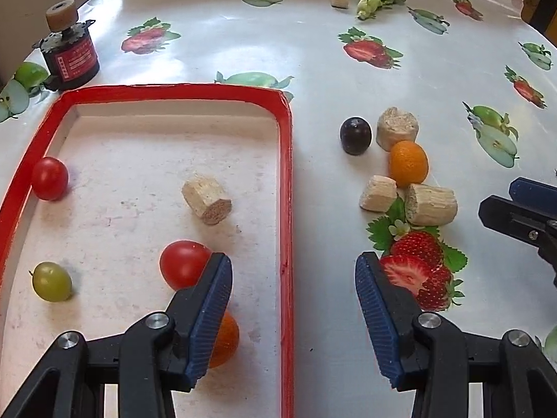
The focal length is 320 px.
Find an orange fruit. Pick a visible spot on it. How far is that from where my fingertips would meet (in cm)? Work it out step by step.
Where the fingertips would meet: at (291, 260), depth ≈ 13.1 cm
Orange fruit: at (406, 158), depth ≈ 21.7 cm
Ahead = object depth - fingertip depth = 21.7 - 13.1 = 8.6 cm
Right of the fingertips ≈ 8.2 cm
Down from the fingertips ≈ -4.9 cm
Distance = √(ahead² + right² + down²) = √(8.6² + 8.2² + (-4.9)²) = 12.9 cm
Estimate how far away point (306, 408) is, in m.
0.143
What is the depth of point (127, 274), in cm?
17.3
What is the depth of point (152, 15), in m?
0.367
